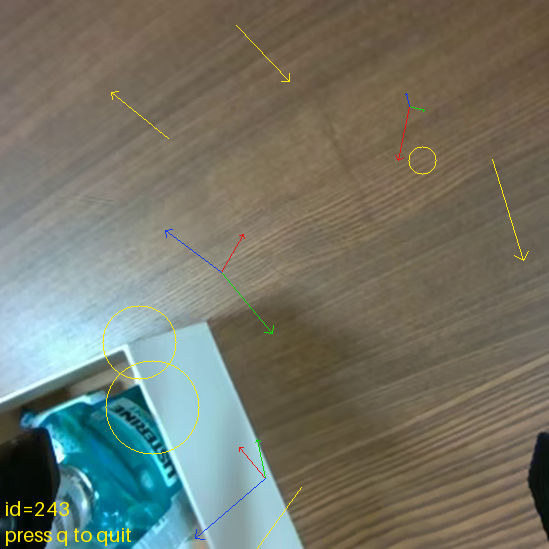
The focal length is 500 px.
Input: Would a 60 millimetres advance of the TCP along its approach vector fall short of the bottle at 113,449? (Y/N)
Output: Y
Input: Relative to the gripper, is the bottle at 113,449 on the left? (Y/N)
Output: Y
